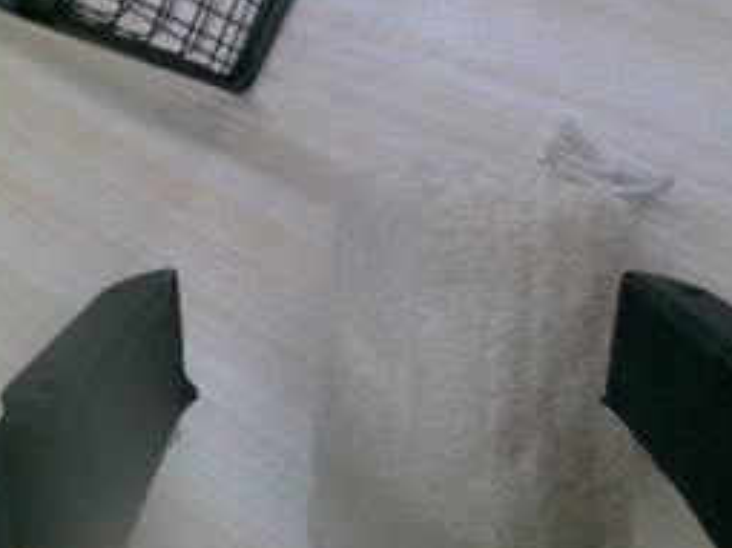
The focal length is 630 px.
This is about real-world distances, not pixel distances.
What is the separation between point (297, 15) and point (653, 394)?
0.137m

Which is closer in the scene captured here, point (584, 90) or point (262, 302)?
point (584, 90)

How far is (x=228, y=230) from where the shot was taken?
7.25 inches

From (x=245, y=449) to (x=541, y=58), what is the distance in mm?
137

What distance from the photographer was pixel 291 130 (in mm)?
177

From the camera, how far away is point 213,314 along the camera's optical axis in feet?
0.616

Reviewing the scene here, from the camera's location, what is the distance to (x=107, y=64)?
19.3 centimetres

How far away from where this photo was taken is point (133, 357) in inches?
3.01

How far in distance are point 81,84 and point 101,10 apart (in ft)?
0.079

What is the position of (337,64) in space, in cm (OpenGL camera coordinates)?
(-0.8, 5.8, -17.2)

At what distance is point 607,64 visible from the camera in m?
0.153

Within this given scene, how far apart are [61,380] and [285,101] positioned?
0.126 metres

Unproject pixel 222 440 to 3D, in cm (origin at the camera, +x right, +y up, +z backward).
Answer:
(-4.4, -5.1, -19.1)

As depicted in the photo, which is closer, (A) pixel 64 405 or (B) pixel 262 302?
(A) pixel 64 405

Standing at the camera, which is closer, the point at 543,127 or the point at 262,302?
the point at 543,127

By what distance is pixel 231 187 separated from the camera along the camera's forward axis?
18.3 centimetres

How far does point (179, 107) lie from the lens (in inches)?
7.33

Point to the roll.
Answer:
(472, 385)
